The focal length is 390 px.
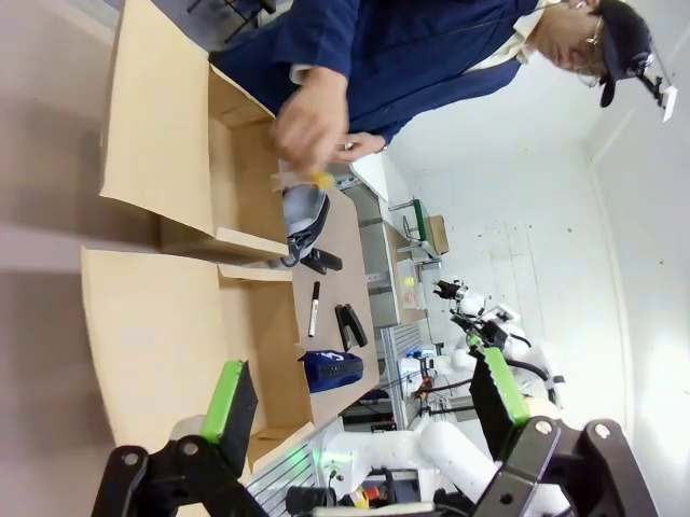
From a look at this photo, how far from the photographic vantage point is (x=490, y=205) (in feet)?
10.754

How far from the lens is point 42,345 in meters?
0.270

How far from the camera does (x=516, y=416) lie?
9.6cm

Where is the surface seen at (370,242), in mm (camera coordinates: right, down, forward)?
(153, -129, 2365)

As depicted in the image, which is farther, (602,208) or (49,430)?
(602,208)

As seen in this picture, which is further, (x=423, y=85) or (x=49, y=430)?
(x=423, y=85)

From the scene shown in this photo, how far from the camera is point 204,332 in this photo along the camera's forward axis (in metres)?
0.364

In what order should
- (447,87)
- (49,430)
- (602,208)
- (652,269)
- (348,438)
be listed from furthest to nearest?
(602,208)
(652,269)
(348,438)
(447,87)
(49,430)

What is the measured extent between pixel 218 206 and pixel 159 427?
0.370 metres

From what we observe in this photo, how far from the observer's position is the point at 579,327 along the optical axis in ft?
9.324

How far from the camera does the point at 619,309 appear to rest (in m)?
2.716

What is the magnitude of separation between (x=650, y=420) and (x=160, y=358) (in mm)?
3346

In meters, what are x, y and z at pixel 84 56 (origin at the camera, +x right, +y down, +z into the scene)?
(-0.300, -0.240, 0.333)

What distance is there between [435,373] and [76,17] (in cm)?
225.7

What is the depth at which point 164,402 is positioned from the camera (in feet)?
0.923

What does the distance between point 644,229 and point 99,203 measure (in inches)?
122.75

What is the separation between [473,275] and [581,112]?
168.0 centimetres

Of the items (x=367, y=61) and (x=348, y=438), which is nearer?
(x=367, y=61)

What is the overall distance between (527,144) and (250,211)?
3.188m

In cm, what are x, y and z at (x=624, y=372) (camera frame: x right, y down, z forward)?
(235.8, 91.1, 261.7)

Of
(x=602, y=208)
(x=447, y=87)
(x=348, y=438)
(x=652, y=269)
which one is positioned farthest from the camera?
(x=602, y=208)

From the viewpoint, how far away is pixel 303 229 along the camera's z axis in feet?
2.328

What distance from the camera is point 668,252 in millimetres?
1969
